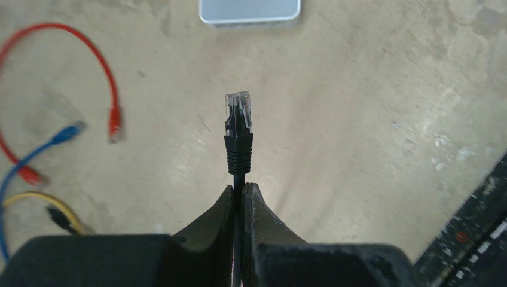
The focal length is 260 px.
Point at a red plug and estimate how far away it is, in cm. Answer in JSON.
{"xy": [115, 113], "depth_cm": 30.9}
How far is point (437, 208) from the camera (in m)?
0.256
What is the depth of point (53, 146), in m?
0.337
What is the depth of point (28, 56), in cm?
33.6
